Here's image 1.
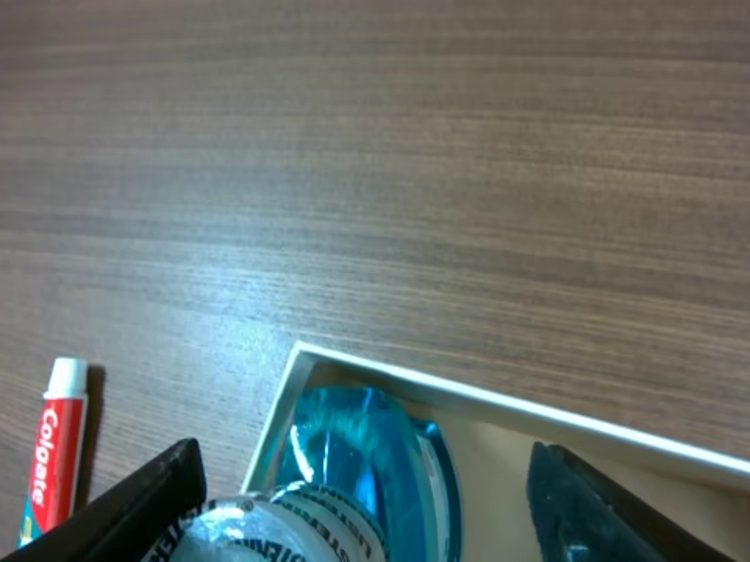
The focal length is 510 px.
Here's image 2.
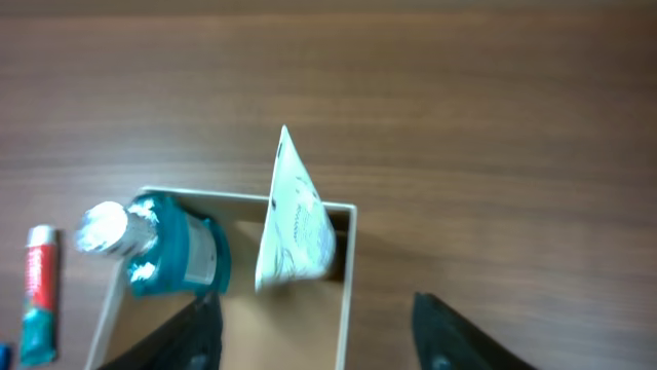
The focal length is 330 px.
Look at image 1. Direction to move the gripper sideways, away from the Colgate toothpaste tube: right.
